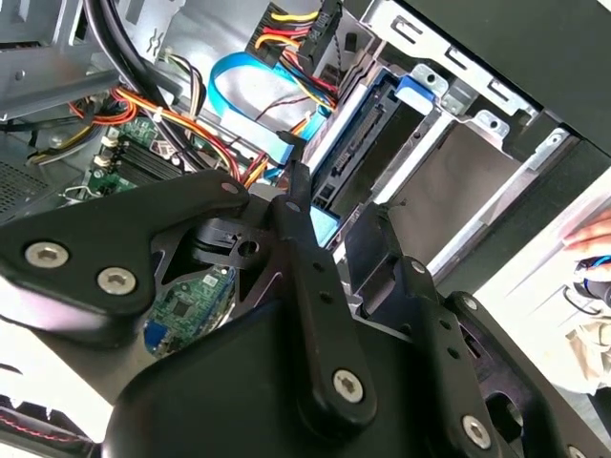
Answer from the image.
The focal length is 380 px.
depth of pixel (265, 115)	327 millimeters
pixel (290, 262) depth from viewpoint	89 millimeters
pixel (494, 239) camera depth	176 millimeters
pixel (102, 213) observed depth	78 millimeters
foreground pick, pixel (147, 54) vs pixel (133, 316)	Pixel (133, 316)
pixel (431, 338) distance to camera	87 millimeters
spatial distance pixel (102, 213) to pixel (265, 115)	266 millimeters
